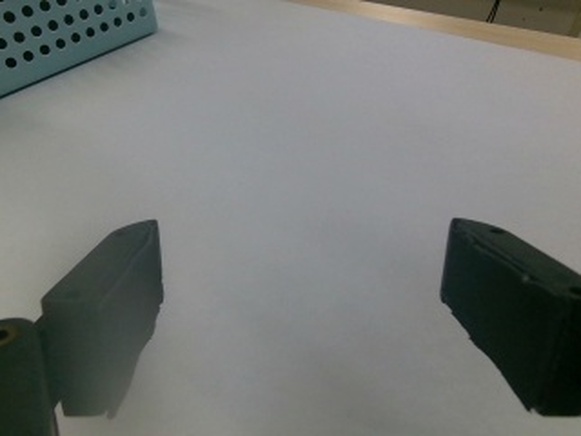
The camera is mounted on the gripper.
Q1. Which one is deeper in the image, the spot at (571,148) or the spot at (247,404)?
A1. Comparing the spot at (247,404) with the spot at (571,148), the object at greater depth is the spot at (571,148).

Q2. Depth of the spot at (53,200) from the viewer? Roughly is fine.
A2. The distance between the lens and the spot at (53,200) is 22 centimetres.

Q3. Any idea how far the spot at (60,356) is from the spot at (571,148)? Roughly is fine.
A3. Measured in 3D, the distance from the spot at (60,356) to the spot at (571,148) is 28 centimetres.

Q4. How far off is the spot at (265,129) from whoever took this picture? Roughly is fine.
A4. Relative to the camera, the spot at (265,129) sits at a depth of 27 centimetres.

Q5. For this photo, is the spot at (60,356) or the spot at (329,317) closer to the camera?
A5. Between the spot at (60,356) and the spot at (329,317), the lens is nearest to the spot at (60,356).

